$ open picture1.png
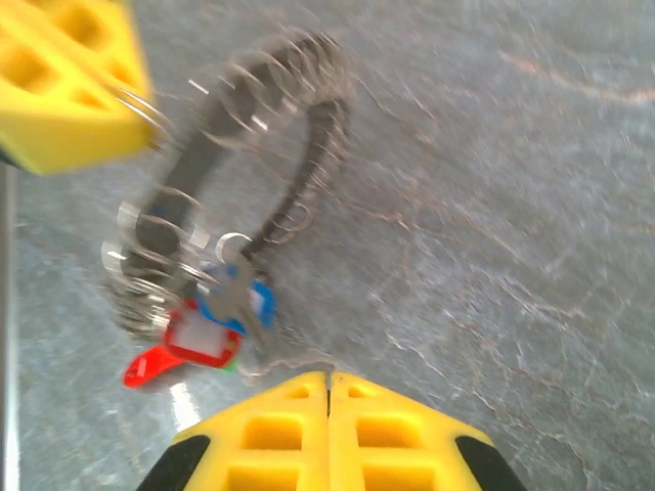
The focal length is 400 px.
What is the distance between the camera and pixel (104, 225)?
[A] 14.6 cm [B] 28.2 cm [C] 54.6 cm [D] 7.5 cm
B
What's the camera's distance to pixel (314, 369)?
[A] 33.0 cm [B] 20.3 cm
B
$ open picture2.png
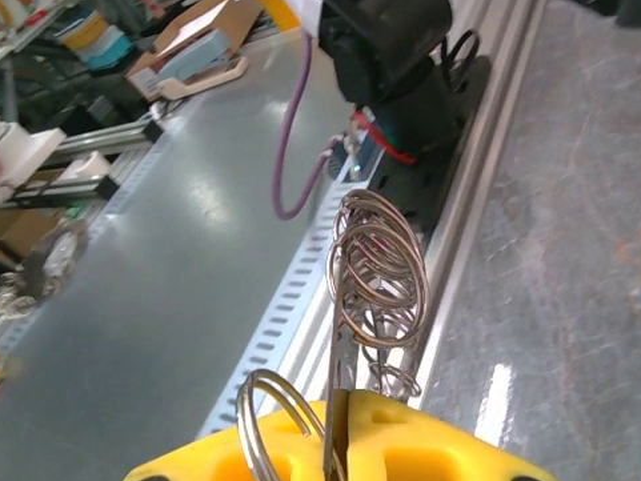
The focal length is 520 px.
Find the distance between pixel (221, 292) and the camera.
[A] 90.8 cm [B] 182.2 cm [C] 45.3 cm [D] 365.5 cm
C
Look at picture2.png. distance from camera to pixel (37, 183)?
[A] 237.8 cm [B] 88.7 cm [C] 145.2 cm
B
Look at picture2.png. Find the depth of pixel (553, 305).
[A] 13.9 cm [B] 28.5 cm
B
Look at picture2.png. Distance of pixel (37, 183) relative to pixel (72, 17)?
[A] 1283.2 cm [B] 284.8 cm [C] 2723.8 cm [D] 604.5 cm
B
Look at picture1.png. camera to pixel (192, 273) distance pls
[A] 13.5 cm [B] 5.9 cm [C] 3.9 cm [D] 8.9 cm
A
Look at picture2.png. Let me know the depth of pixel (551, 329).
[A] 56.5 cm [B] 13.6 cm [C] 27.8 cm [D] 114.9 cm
C
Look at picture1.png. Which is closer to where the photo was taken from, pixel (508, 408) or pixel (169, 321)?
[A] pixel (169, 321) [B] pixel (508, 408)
A
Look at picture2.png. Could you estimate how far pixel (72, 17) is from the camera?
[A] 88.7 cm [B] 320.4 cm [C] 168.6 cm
B
